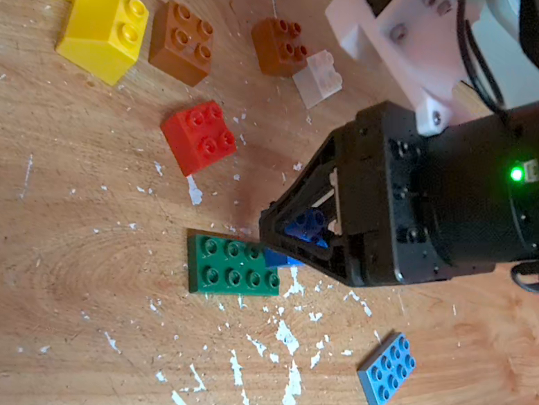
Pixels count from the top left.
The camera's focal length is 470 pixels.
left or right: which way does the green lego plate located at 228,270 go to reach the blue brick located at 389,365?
right
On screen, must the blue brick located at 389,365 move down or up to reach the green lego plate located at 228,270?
up
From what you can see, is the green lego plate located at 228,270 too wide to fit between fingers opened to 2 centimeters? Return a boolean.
true
